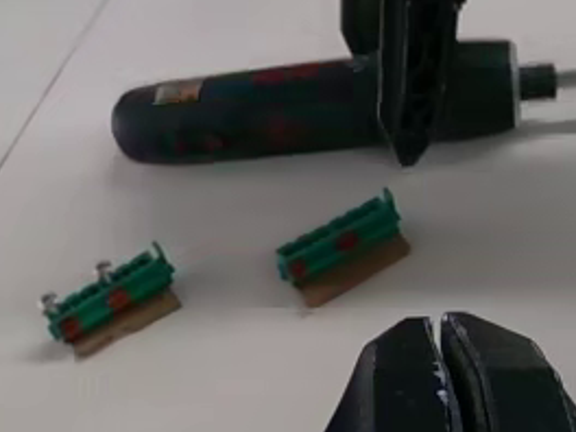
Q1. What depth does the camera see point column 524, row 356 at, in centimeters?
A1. Around 7.7cm

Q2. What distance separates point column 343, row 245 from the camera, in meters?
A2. Around 0.313m

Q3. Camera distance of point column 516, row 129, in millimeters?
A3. Around 355mm

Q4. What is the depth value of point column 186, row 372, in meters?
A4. Around 0.304m

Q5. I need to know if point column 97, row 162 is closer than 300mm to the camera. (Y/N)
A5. N

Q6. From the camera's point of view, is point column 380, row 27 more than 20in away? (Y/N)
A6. N

